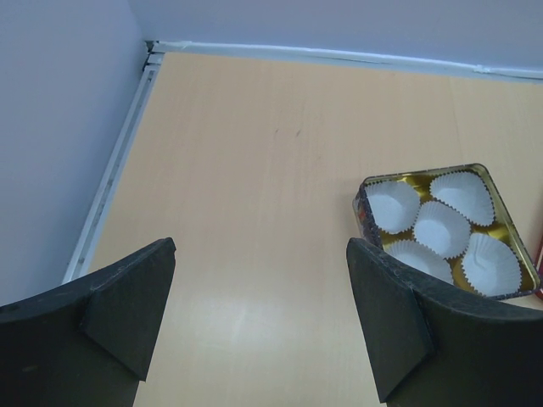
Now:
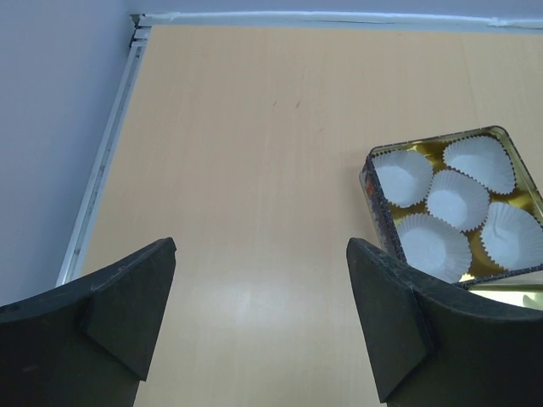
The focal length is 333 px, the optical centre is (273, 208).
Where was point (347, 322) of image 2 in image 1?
[336, 339]
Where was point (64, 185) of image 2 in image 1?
[73, 196]
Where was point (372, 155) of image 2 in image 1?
[365, 184]
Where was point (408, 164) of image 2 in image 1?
[398, 194]
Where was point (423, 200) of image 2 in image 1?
[411, 228]
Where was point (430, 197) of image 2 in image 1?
[417, 226]
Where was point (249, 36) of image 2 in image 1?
[256, 67]
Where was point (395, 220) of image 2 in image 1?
[384, 245]
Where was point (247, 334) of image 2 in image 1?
[241, 347]
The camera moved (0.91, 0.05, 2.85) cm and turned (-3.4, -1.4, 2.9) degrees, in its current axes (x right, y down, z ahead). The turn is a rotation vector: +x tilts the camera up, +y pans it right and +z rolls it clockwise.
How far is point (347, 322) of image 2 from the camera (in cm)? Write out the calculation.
Same point in image 1: (336, 339)
Lens distortion: small
Without the rotation = (336, 339) rotated by (3.4, 1.4, -2.9) degrees = (349, 314)
Shift in y = 314 - 322 = -8 px, too small to triangulate
Depth ≈ 36.2 cm
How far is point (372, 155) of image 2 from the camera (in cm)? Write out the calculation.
Same point in image 1: (365, 184)
Lens distortion: small
Without the rotation = (365, 184) rotated by (3.4, 1.4, -2.9) degrees = (373, 159)
Shift in y = 159 - 155 = 4 px, too small to triangulate
Depth ≈ 39.2 cm
